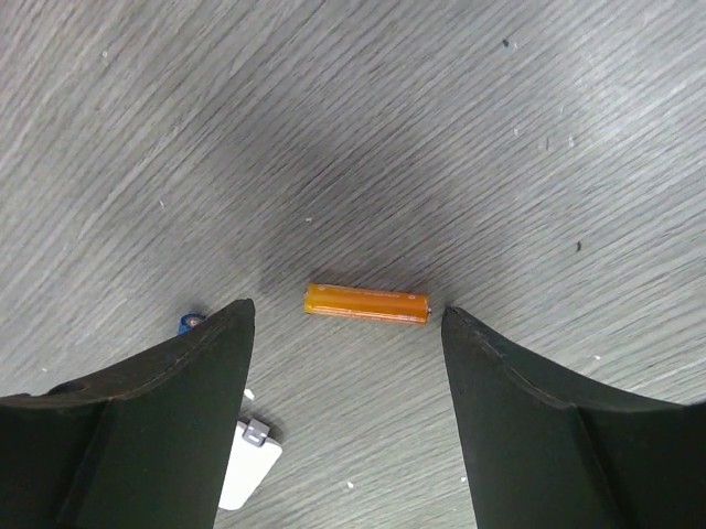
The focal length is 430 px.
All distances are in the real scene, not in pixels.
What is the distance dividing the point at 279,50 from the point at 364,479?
0.560 ft

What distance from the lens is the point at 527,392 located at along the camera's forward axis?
0.079 metres

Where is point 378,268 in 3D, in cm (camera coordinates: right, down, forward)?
(0.8, 0.1, 14.8)

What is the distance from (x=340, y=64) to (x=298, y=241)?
0.189ft

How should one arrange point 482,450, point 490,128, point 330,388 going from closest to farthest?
point 482,450 < point 490,128 < point 330,388

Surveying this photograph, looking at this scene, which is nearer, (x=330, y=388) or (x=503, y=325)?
(x=503, y=325)

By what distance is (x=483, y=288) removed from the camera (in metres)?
0.145

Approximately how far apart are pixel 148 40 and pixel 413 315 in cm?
11.9

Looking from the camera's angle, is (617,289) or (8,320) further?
(8,320)

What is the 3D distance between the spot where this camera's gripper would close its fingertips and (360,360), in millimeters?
24

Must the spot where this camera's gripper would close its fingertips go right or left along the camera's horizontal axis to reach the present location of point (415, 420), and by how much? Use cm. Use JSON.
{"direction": "right", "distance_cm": 2.7}

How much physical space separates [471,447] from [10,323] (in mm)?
192

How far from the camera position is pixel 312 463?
188mm

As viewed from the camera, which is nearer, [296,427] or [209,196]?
[209,196]

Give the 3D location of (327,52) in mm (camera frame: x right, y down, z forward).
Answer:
(-8, -61, 124)

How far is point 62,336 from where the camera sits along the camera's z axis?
7.12 inches

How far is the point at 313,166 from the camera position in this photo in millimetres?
138

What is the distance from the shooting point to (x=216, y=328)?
11.8cm

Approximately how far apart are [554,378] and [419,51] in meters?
0.092

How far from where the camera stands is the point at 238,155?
14.0 centimetres

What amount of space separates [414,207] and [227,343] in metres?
0.070

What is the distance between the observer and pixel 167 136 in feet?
0.462

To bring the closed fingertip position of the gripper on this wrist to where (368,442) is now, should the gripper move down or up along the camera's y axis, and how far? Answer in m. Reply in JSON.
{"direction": "down", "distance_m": 0.056}

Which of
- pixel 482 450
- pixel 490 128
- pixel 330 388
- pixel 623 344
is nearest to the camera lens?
pixel 482 450

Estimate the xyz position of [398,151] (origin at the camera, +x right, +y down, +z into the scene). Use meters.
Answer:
(0.013, -0.034, 0.132)

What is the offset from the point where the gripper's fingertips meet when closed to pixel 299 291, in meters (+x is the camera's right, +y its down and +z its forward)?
(-0.017, -0.008, 0.007)

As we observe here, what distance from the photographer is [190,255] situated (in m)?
0.157
